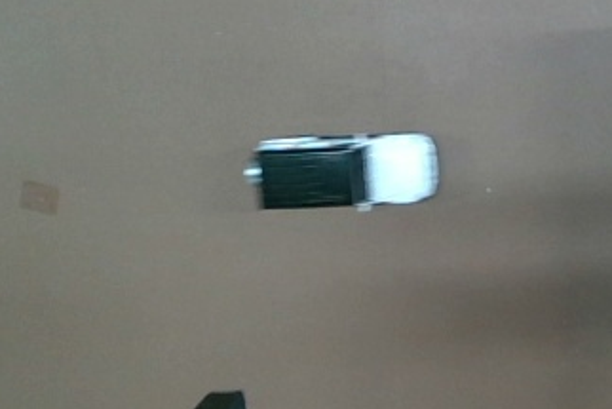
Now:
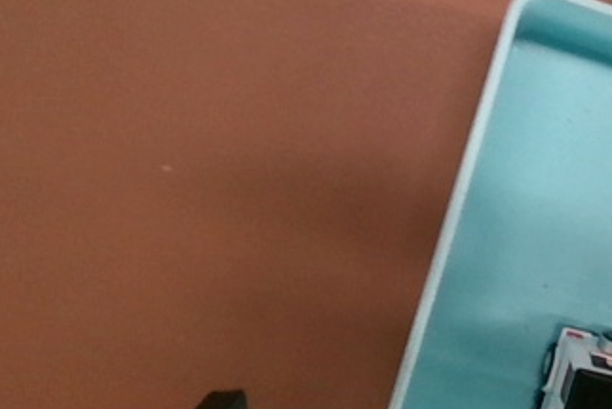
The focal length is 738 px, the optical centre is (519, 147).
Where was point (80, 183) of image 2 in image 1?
[438, 216]
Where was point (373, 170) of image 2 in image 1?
out of view
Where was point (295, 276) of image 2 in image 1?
[593, 235]
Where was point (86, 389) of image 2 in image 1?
[481, 349]
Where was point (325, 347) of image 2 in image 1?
out of view
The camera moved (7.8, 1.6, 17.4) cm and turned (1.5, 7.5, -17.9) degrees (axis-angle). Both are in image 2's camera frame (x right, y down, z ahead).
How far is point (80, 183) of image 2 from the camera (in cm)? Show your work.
Same point in image 1: (438, 216)
Lens distortion: small
With the camera's turn undone = (438, 216) rotated by (-1.5, -7.5, 17.9) degrees = (318, 193)
Disparity in x = 318 − 80 = 238 px
Pixels from centre = 318 − 519 = -201 px
Depth = (focal length × move right − pixels from centre × move ahead) ÷ disparity = (738 × 7.8 − (-201) × 17.4) ÷ 238 = (5756.4 − (-3497.4)) ÷ 238 = 9253.8 ÷ 238 = 38.9 cm
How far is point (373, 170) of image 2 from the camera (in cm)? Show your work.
Same point in image 1: out of view, so can't triangulate
Depth by eye ≈ 39.4 cm
